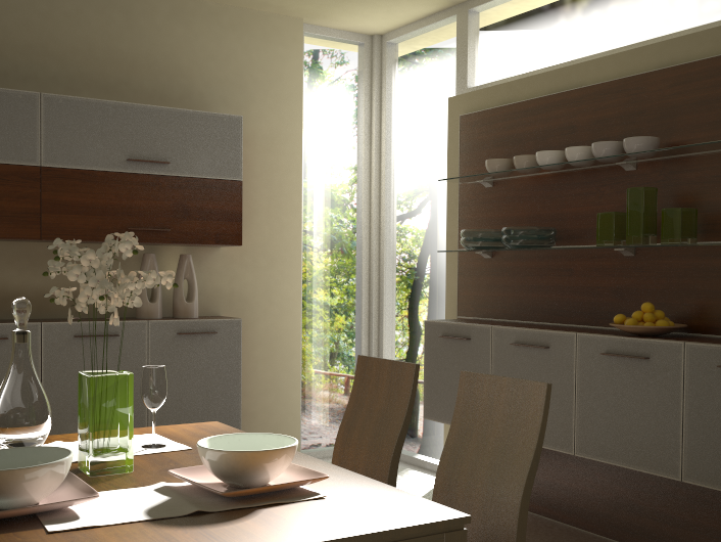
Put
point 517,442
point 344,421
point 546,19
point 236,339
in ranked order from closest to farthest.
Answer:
1. point 517,442
2. point 344,421
3. point 546,19
4. point 236,339

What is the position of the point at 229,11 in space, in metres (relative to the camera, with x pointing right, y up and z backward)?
(-0.83, 1.64, -5.88)

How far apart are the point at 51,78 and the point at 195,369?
1860 mm

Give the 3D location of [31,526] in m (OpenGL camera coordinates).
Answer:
(-0.65, -0.50, -1.81)

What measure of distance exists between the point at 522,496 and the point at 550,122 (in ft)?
9.57

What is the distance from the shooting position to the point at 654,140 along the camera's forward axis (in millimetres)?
3986

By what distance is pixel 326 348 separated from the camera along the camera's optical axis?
20.9ft

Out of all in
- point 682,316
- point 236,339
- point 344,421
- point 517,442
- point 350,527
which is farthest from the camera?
point 236,339

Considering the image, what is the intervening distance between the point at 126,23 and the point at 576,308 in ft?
10.3

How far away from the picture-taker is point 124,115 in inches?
205

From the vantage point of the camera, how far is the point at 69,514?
6.15ft

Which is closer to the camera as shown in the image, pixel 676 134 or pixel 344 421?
pixel 344 421

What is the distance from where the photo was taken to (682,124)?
13.2 ft

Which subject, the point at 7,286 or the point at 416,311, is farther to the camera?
the point at 416,311

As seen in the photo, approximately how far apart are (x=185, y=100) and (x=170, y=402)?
6.12 feet

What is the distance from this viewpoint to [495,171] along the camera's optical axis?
4.85 m

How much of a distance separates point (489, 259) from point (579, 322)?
2.65ft

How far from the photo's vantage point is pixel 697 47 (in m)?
4.02

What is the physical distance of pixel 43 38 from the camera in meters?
5.31

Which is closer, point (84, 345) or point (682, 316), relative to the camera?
point (682, 316)

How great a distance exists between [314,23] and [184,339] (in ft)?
7.78

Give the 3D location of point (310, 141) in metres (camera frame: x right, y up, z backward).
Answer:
(-0.34, 0.89, -6.31)

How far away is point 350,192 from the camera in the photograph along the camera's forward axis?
647cm
